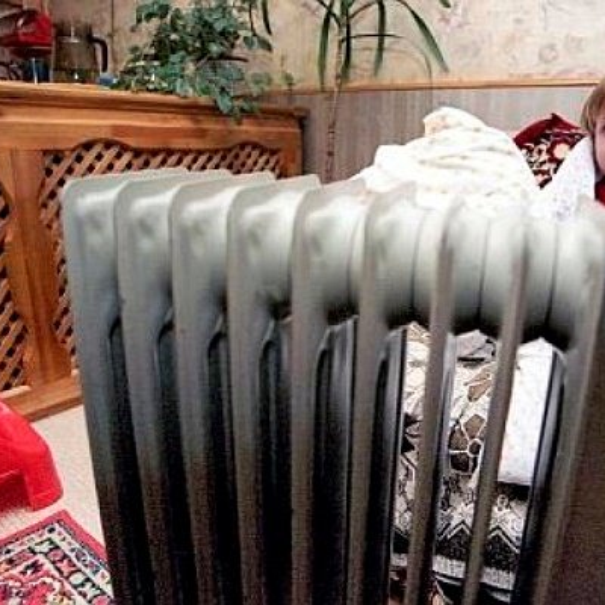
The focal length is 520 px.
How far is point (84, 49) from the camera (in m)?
1.768
